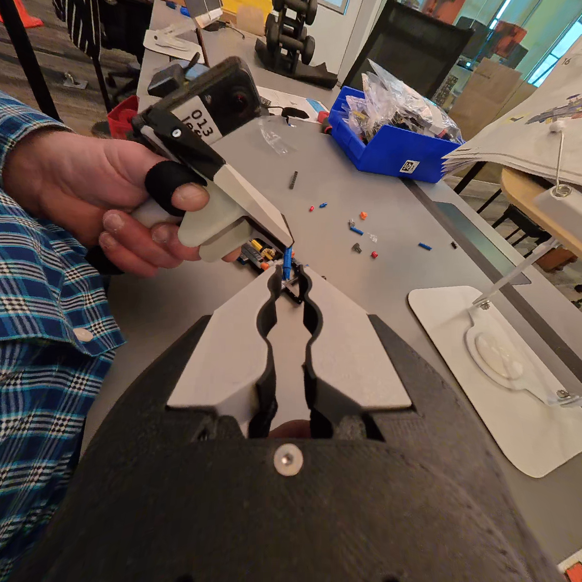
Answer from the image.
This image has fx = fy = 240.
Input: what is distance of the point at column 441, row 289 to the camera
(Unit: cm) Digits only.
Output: 37.6
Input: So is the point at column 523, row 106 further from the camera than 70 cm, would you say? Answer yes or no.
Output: No.
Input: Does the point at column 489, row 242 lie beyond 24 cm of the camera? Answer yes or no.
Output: Yes.
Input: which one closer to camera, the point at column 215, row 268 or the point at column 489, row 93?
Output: point at column 215, row 268
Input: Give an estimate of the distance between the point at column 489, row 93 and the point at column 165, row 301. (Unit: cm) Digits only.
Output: 372.8
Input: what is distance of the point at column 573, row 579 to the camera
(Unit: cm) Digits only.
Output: 19.5
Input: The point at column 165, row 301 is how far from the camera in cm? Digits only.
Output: 24.1
